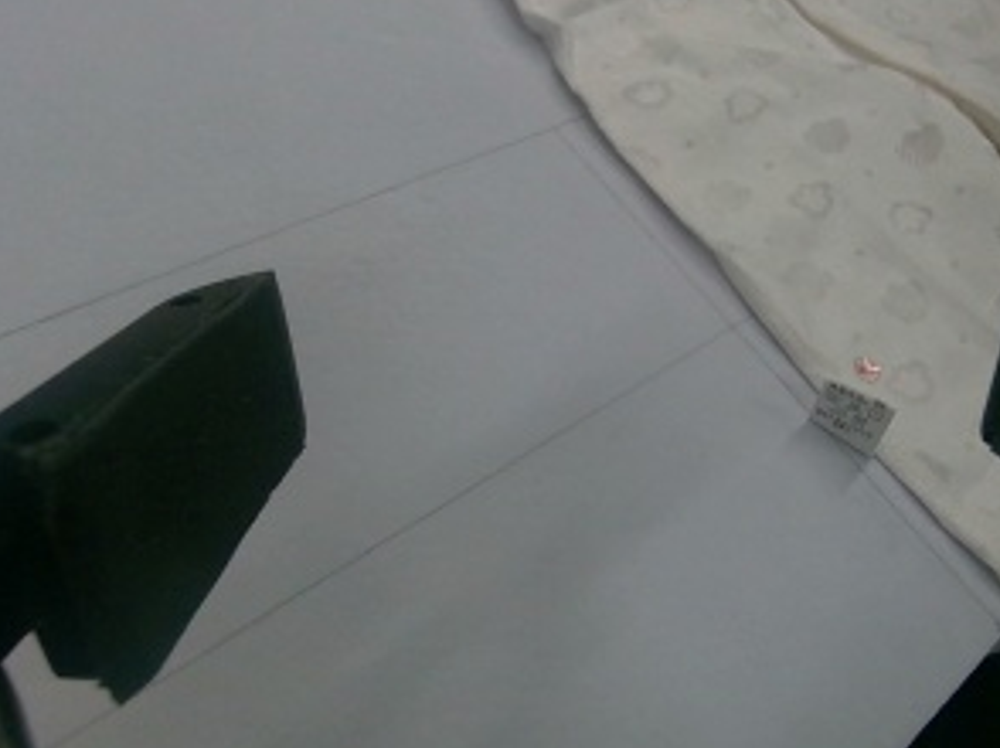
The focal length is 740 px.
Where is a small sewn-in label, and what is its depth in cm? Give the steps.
Pixel: (852, 416)
Opposite edges: (818, 399), (882, 431)
Apparent span = √((882 - 818)² + (431 - 399)²) = 72 px
True span ≈ 1.8 cm
Distance = focal length × true span / apparent span = 740 × 1.8 / 72 = 18.5 cm
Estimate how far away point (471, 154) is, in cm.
23.4
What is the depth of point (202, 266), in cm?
19.5
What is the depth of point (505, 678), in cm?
15.8
